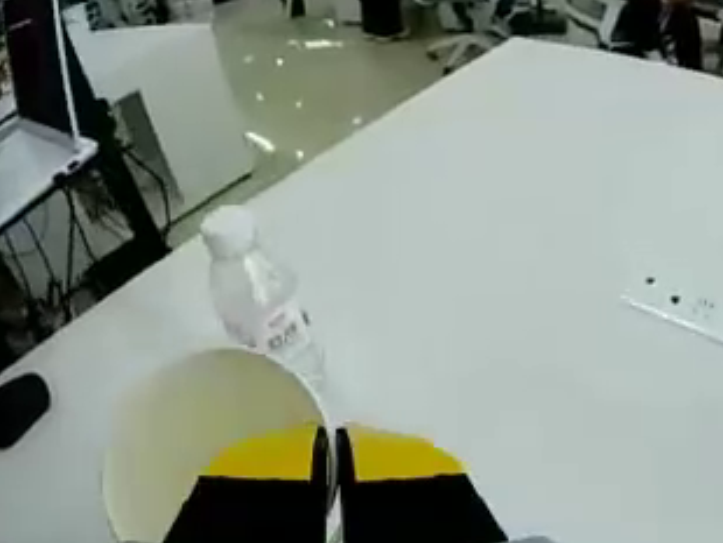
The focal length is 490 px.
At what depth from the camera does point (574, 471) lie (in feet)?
1.01

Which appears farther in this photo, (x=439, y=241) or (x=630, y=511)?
(x=439, y=241)

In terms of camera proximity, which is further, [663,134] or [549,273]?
[663,134]

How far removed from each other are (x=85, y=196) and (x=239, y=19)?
3.88 m

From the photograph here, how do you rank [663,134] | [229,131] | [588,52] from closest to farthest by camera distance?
1. [663,134]
2. [588,52]
3. [229,131]

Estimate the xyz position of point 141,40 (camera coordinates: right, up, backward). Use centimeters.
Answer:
(-102.0, 105.3, -193.3)

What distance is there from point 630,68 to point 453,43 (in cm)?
251.8

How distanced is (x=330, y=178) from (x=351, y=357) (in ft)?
1.00

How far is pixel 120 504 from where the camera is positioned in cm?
12.5

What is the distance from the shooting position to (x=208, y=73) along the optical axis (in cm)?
189.2

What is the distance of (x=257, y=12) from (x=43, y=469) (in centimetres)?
520.6

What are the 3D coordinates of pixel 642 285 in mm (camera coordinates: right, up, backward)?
(266, -20, -413)

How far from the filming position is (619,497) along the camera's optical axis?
0.28 meters

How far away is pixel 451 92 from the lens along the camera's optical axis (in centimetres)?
79.8

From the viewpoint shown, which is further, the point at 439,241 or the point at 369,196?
the point at 369,196

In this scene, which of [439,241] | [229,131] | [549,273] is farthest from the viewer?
[229,131]

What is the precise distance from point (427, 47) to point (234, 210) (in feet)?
10.83

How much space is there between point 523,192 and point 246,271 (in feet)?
1.21

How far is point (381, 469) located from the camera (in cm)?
9.3

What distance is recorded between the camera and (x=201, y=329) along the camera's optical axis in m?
0.48

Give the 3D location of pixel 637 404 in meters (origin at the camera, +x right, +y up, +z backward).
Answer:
(0.214, -0.108, -0.330)

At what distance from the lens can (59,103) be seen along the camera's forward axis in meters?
0.52

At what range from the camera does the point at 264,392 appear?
14.1cm
